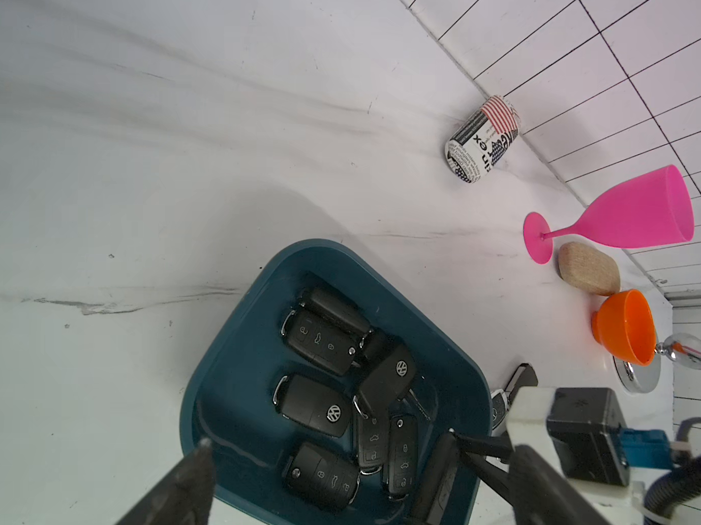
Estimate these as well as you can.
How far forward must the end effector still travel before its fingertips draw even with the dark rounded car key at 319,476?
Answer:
0.104 m
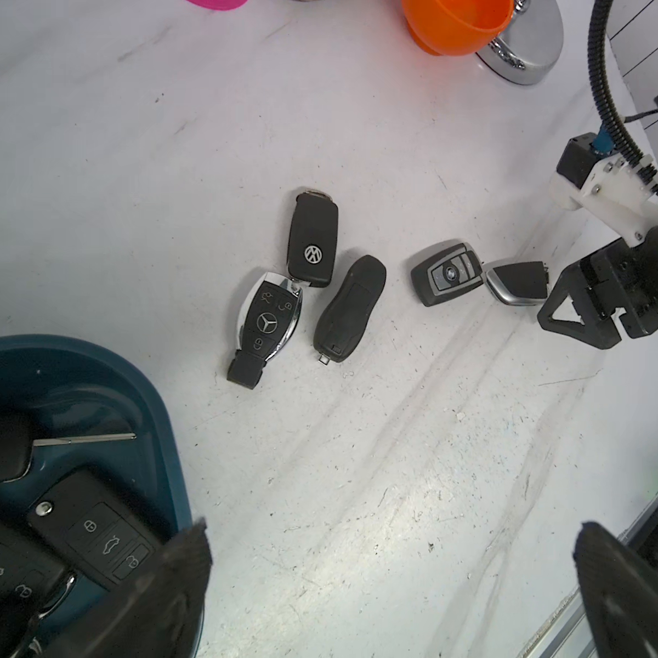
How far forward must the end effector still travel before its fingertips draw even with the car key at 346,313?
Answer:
0.173 m
